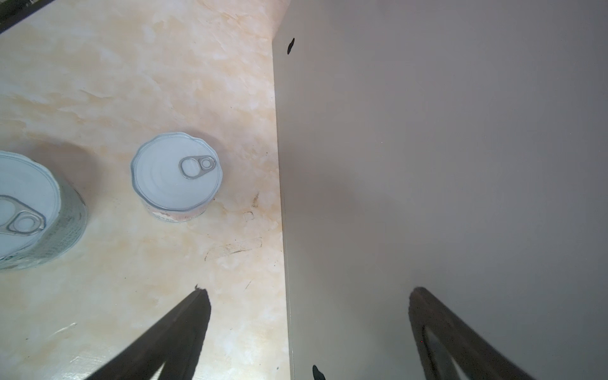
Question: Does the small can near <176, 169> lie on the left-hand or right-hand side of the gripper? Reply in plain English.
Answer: I'd say left.

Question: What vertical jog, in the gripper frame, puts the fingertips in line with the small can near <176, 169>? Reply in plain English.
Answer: 8 mm up in the wrist view.

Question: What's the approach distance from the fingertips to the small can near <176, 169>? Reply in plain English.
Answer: Still 121 mm.

